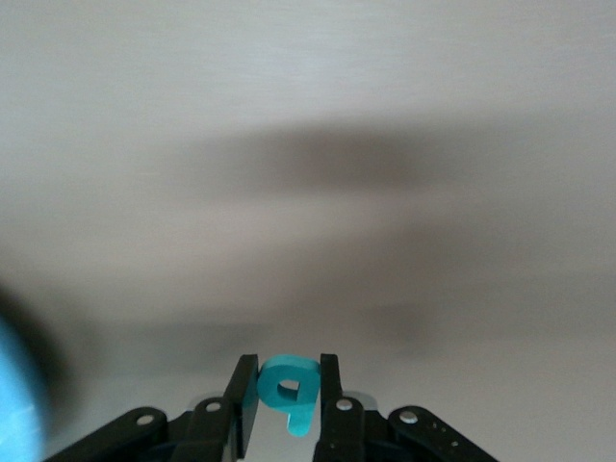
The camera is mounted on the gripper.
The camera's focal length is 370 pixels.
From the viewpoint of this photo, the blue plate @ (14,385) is 194 millimeters away.
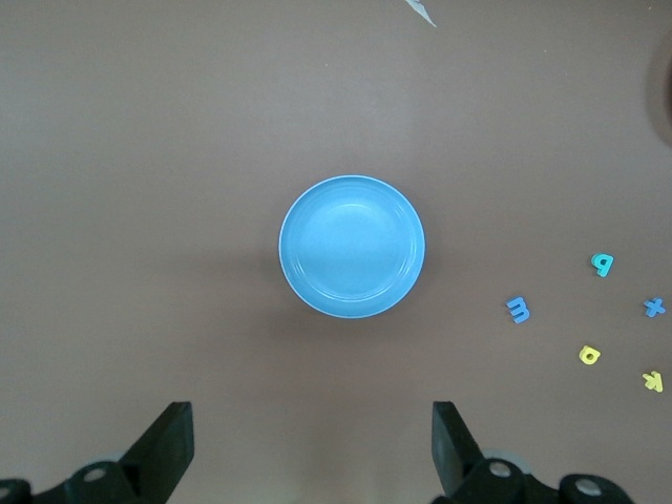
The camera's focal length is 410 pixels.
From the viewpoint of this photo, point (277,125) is 543 millimeters away.
